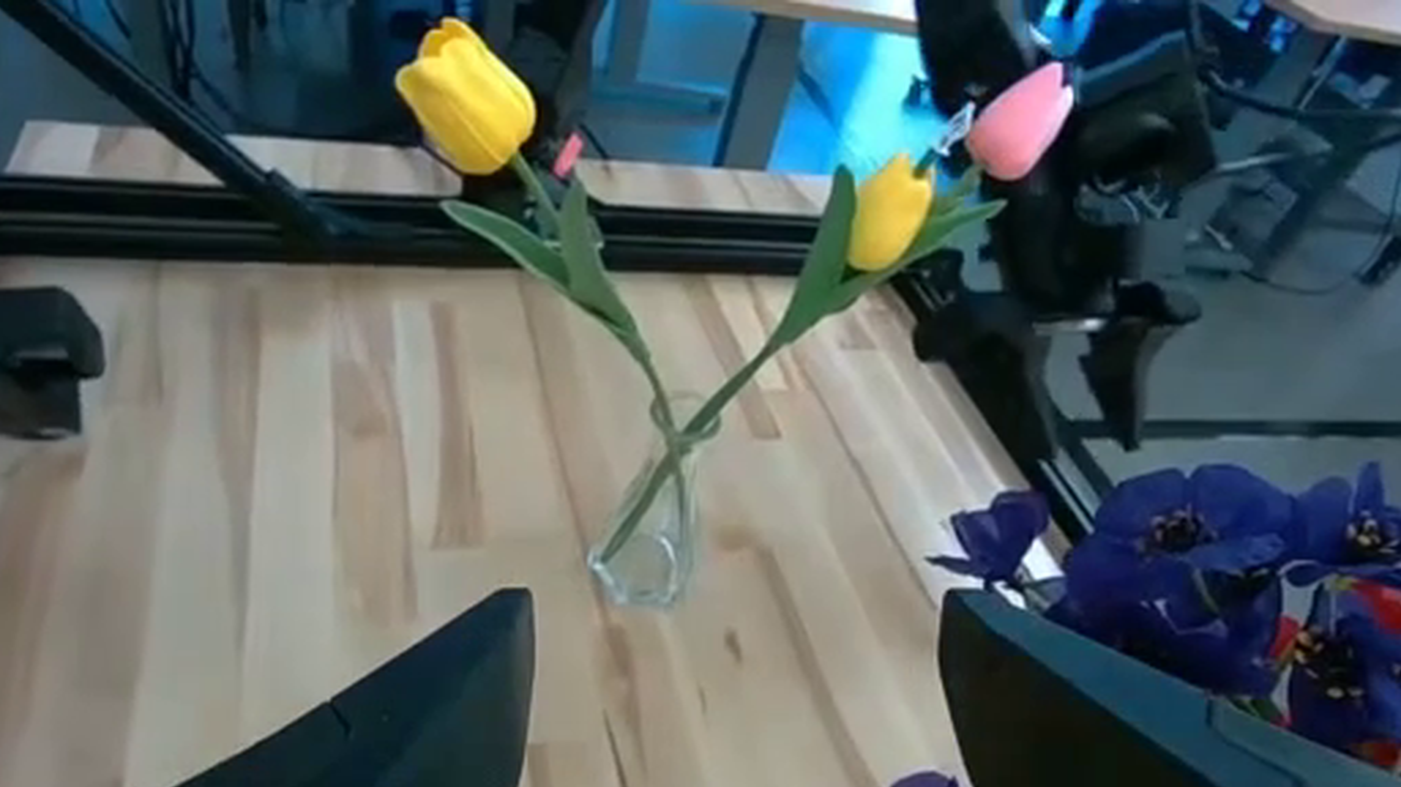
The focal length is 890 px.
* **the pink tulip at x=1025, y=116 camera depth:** 0.370 m
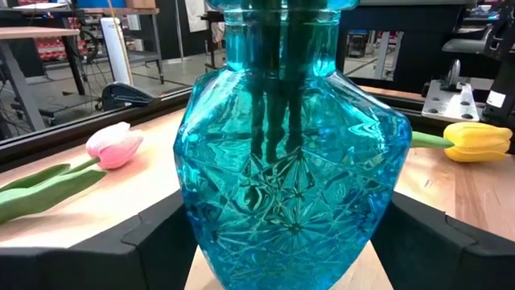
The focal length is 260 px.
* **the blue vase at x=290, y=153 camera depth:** 0.071 m
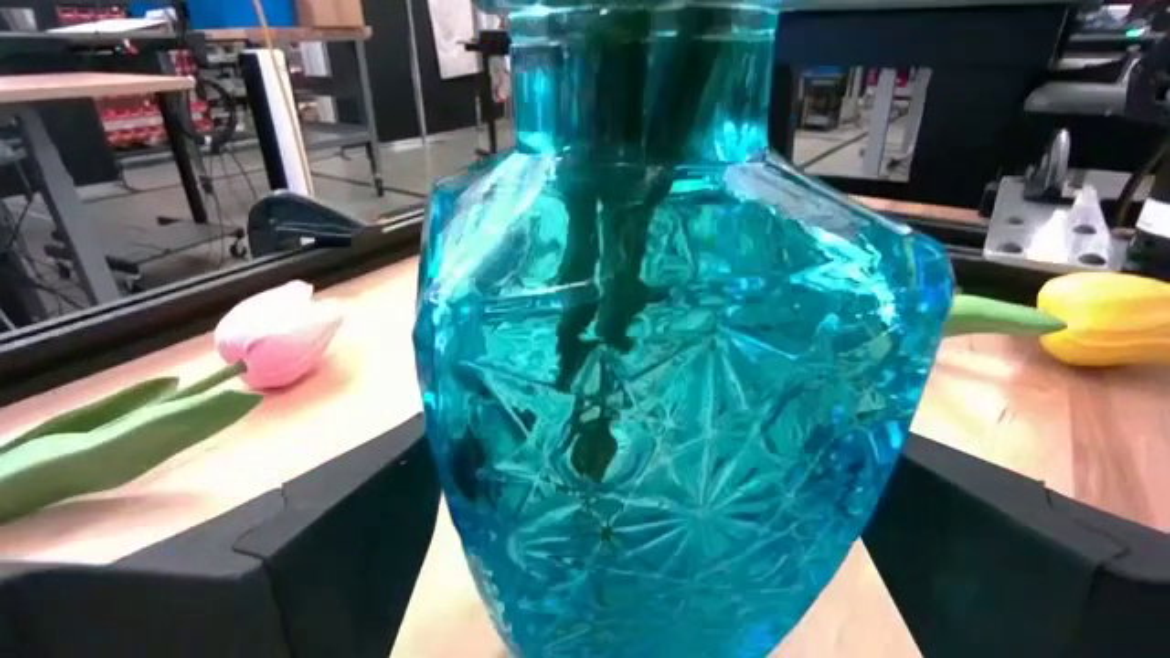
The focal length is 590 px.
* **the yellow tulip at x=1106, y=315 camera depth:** 0.211 m
